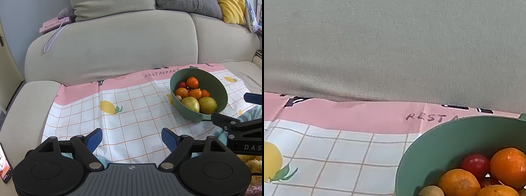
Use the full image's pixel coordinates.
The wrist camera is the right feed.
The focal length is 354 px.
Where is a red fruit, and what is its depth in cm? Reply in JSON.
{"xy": [476, 164], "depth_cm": 38.7}
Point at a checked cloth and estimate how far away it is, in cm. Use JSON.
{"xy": [341, 180], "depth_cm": 41.8}
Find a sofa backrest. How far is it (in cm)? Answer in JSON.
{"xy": [388, 25], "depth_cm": 56.6}
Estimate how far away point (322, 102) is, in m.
0.565
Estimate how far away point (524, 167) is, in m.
0.366
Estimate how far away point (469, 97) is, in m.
0.590
